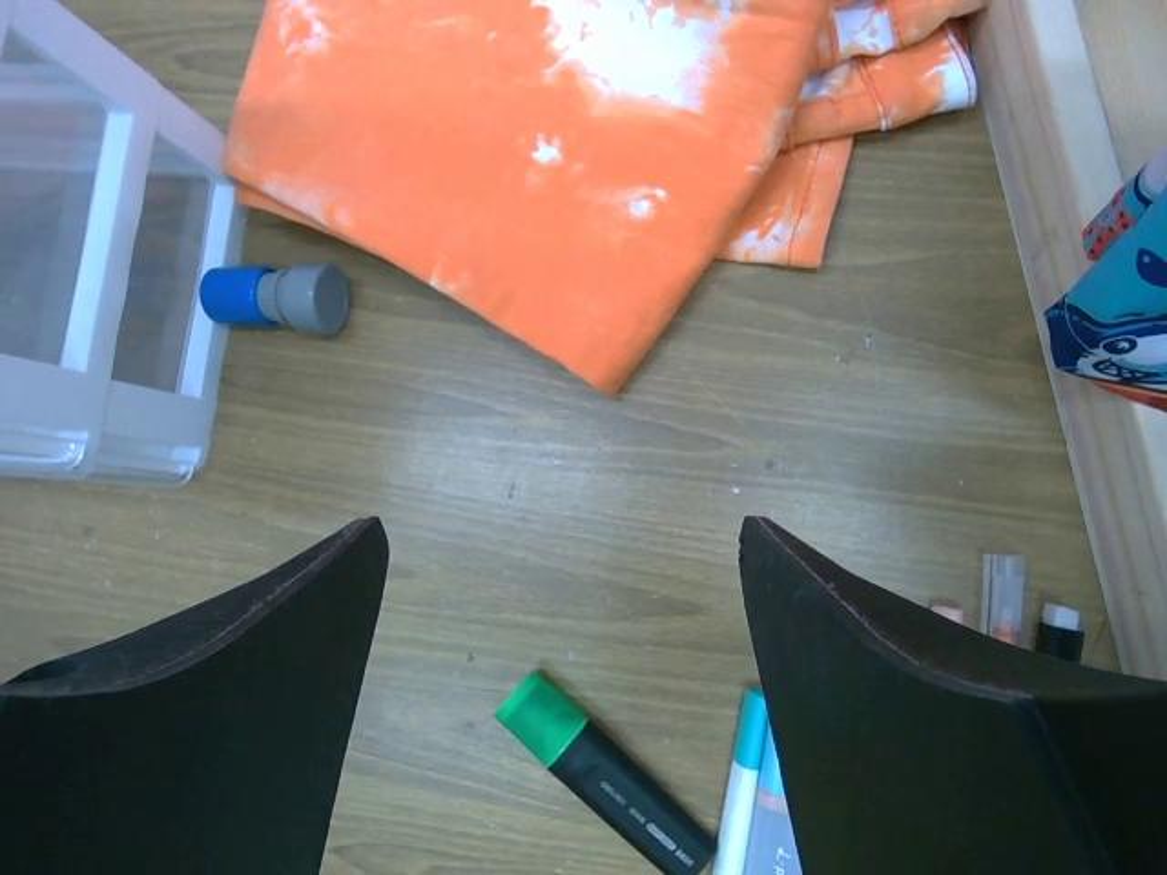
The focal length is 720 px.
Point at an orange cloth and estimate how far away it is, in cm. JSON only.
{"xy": [553, 159], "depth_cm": 31.7}
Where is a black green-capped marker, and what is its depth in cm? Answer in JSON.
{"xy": [553, 728], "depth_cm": 29.9}
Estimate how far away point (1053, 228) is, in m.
0.273
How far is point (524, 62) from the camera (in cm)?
32.1
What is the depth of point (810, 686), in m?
0.102
